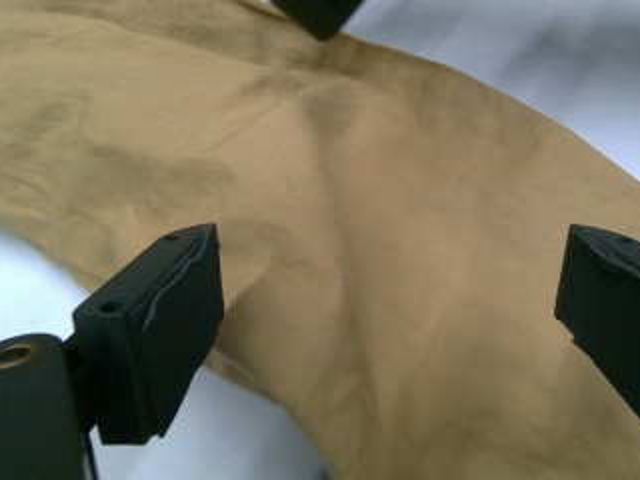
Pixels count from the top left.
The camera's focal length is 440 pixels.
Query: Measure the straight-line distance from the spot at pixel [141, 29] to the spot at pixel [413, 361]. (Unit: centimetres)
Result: roughly 20.7cm
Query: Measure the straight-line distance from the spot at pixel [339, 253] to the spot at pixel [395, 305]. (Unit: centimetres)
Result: roughly 2.6cm
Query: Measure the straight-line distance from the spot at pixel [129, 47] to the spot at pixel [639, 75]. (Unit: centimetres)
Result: roughly 25.2cm
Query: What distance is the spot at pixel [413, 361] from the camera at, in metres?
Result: roughly 0.133m
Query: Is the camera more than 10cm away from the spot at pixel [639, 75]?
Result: yes
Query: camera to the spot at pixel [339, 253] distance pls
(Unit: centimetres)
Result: roughly 14.8cm
